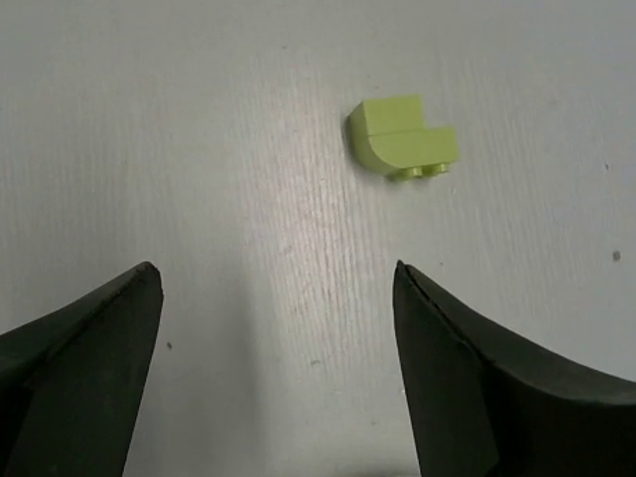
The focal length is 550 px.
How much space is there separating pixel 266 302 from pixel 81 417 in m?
0.20

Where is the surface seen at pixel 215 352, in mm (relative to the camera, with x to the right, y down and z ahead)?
(-56, 61, 295)

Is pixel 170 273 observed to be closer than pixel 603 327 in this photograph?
Yes

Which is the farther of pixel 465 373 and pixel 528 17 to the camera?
pixel 528 17

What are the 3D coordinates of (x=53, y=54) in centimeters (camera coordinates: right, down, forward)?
(-14.4, -10.0, 28.6)

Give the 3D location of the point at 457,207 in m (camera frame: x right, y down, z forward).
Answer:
(0.082, -0.018, 0.323)

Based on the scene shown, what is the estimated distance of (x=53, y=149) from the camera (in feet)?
0.93

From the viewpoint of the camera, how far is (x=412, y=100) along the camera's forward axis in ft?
0.94

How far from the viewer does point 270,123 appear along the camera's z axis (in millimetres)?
305

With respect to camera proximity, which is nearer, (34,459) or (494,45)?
(34,459)

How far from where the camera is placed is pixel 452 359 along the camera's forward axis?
0.319ft

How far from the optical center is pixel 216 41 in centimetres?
30.2

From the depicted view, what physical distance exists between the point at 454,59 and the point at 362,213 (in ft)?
0.36

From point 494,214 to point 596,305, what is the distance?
0.09m

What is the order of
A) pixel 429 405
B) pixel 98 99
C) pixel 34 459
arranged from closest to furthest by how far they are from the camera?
pixel 34 459 → pixel 429 405 → pixel 98 99

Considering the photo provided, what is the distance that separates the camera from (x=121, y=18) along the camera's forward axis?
29.3 centimetres

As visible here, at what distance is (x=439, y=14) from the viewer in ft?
1.07

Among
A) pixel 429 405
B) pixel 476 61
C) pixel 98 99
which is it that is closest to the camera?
pixel 429 405

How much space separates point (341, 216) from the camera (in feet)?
1.02

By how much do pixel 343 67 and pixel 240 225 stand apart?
0.11 metres

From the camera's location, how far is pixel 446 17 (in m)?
0.33

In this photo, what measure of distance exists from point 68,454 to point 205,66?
9.76 inches

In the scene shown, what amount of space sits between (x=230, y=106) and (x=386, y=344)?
160 millimetres
